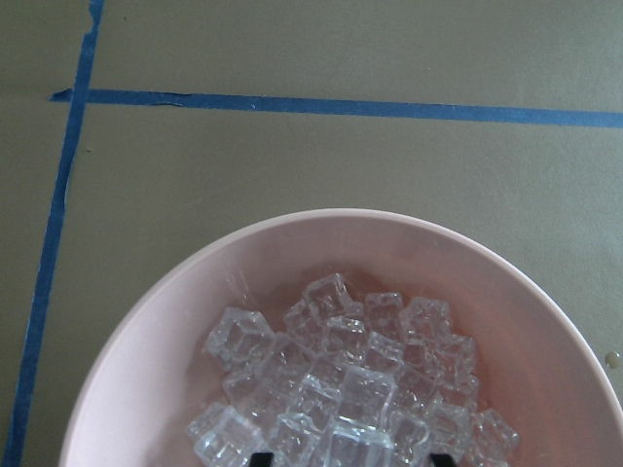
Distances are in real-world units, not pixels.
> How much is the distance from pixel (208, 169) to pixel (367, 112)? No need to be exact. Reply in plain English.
I'd say 4 inches.
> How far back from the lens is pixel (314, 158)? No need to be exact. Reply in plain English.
11 inches or so.
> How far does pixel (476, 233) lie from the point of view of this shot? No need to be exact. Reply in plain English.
Roughly 11 inches from the viewpoint.
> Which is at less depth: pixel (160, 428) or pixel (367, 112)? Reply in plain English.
Pixel (160, 428) sits closer.
